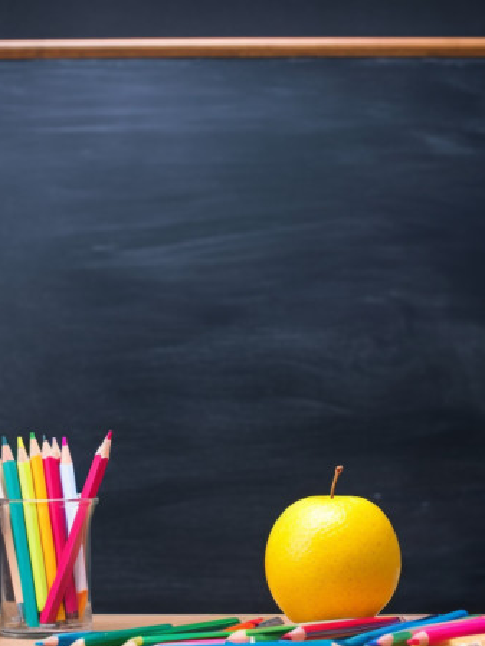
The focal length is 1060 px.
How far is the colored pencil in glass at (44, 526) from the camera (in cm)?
99.4
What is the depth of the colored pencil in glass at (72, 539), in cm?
99.0
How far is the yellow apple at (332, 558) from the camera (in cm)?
98.3
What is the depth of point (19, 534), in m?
0.992
